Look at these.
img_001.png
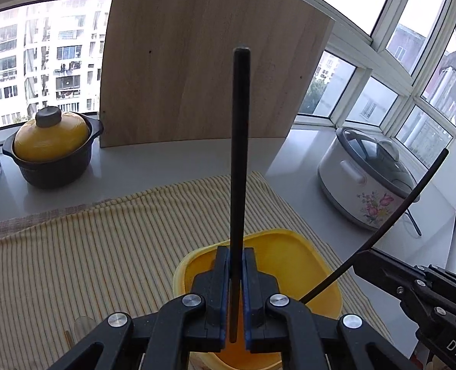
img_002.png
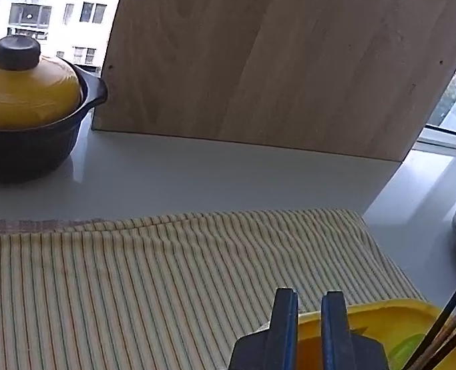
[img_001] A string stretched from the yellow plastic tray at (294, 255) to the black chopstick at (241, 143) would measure one hundred ninety-nine millimetres.
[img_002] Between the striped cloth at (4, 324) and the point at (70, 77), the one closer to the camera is the striped cloth at (4, 324).
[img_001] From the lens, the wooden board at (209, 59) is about four hundred forty-seven millimetres away.
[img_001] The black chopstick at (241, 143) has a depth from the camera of seventy-four millimetres.
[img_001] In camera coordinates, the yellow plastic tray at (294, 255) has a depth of two hundred thirty-nine millimetres.
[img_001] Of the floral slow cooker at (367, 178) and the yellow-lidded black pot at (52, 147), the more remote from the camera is the floral slow cooker.
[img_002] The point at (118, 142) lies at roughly four hundred eighty-eight millimetres from the camera.
